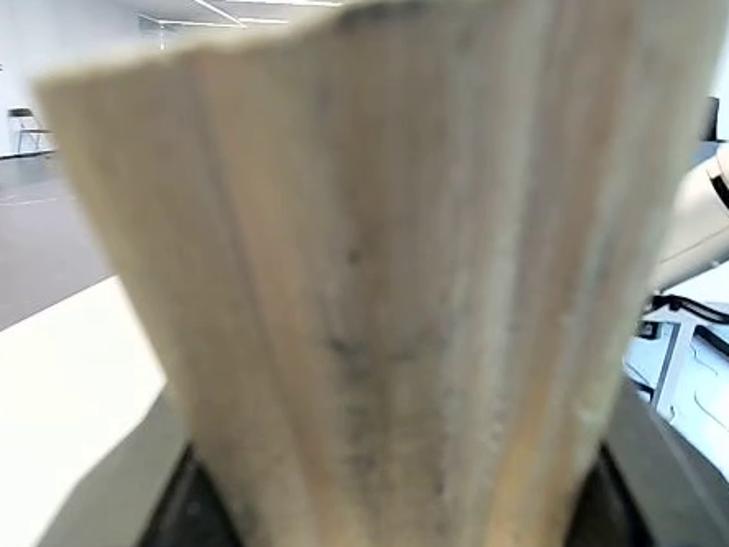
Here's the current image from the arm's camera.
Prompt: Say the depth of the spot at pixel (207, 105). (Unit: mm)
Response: 43 millimetres from the camera.

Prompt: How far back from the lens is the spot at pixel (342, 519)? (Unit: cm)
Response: It's about 5.9 centimetres away.

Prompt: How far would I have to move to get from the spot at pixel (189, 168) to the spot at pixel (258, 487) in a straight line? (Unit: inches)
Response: roughly 1.5 inches

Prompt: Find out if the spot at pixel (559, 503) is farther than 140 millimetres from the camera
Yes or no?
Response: No

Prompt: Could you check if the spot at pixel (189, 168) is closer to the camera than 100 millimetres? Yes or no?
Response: Yes

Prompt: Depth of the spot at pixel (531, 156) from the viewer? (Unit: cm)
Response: 4.4 centimetres or so.

